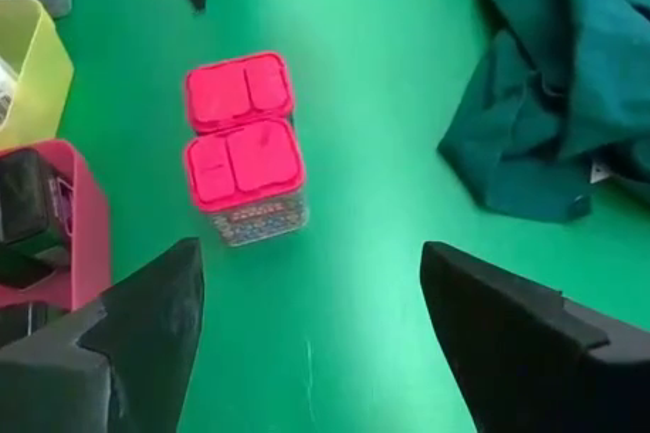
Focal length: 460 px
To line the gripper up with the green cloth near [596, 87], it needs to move 0.190 m right.
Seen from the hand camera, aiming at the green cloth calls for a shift up.
